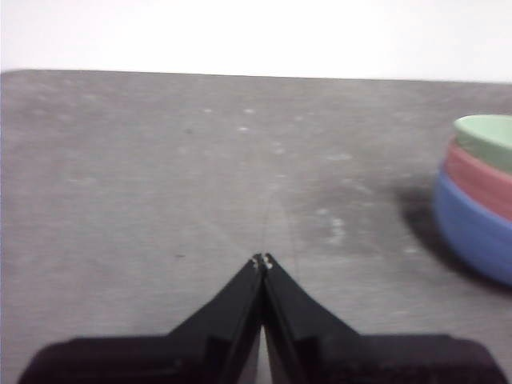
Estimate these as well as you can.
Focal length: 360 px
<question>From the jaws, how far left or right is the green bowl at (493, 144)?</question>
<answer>Right 15.5 centimeters.</answer>
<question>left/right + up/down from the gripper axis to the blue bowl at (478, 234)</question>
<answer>Right 15.7 centimeters and down 5.1 centimeters.</answer>
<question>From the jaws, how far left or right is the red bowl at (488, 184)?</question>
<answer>Right 15.4 centimeters.</answer>
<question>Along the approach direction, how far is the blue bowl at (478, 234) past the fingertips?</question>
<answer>13.4 centimeters.</answer>
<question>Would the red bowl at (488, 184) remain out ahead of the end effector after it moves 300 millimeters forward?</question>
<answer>No.</answer>
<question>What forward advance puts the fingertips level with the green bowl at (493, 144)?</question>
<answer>13.7 centimeters.</answer>
